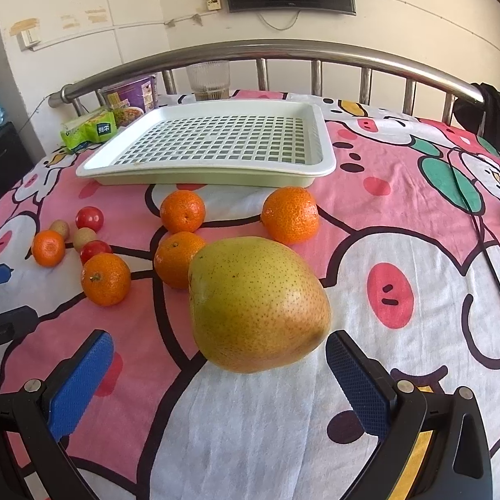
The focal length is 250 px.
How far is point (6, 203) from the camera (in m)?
0.355
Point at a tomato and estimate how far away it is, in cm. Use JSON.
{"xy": [91, 218], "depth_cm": 23.1}
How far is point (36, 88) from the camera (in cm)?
62.7
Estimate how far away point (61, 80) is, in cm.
72.1
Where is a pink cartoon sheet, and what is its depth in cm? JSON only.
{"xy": [175, 436], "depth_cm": 11.8}
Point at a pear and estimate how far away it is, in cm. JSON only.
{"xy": [260, 306], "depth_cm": 9.3}
